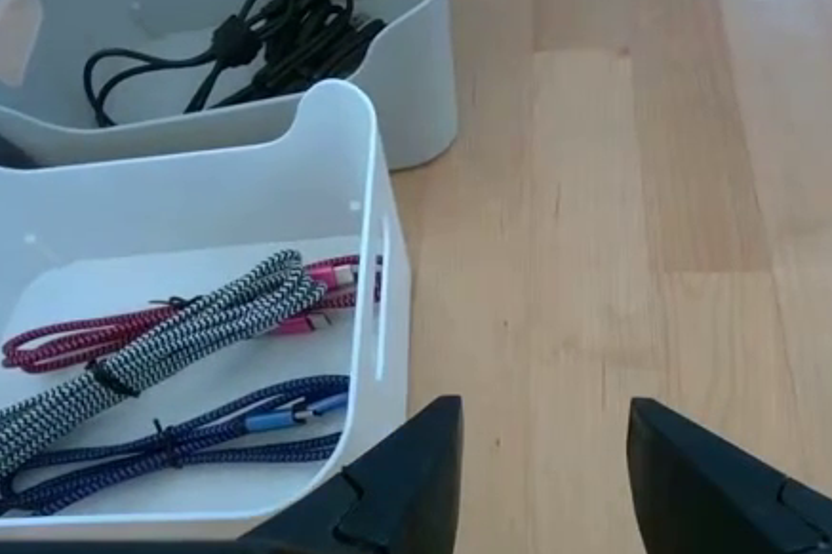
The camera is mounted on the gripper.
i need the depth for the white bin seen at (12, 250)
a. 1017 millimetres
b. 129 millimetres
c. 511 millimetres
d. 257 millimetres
d
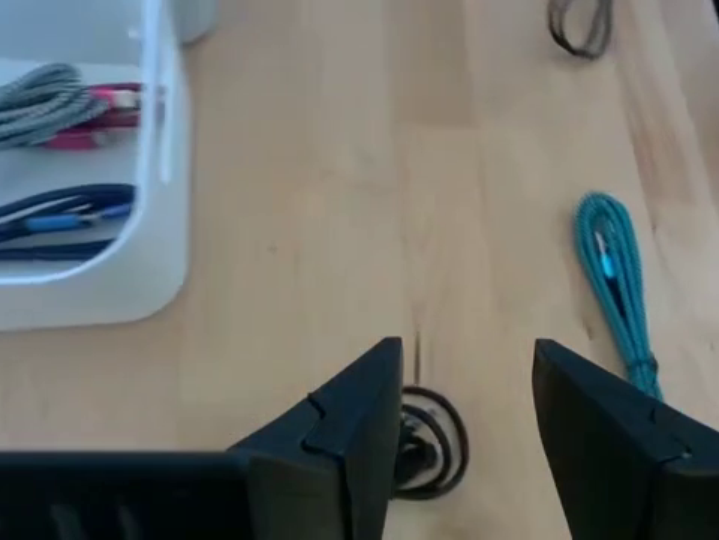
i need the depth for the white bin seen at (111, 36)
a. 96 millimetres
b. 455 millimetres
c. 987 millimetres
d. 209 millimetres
d
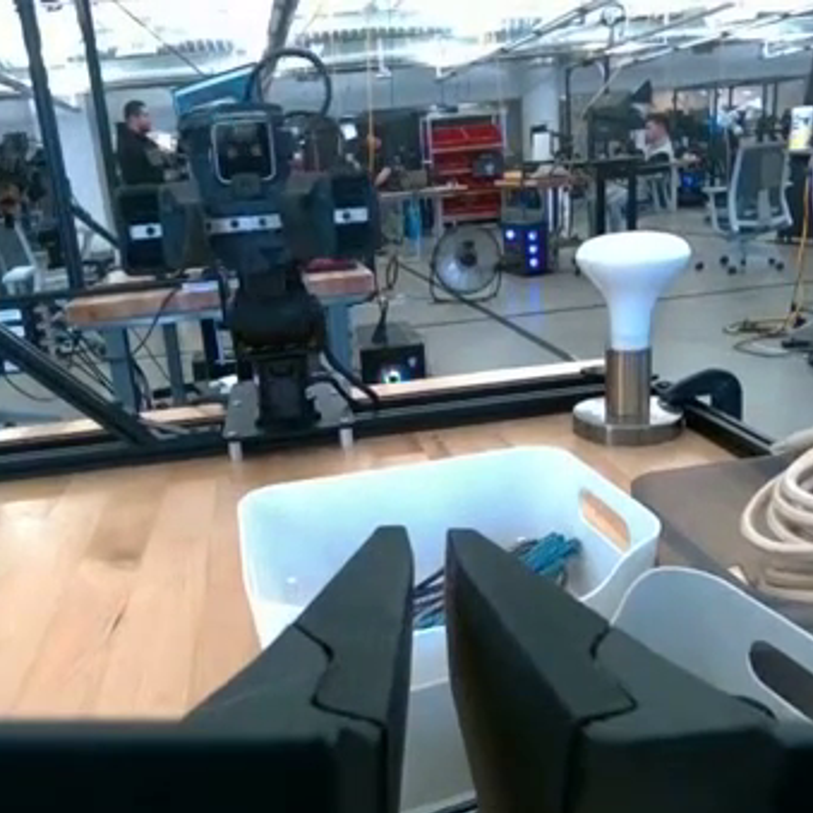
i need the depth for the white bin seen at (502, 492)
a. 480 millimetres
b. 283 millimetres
a
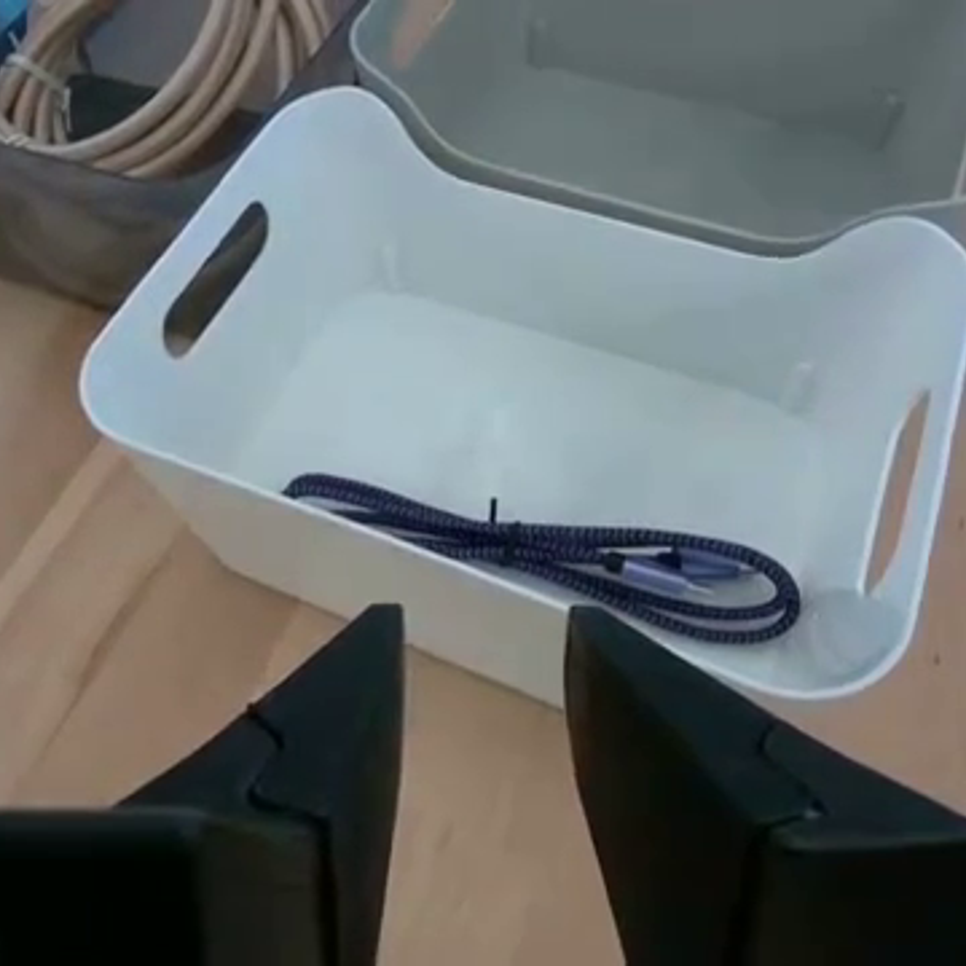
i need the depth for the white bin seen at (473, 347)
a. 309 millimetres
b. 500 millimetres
a
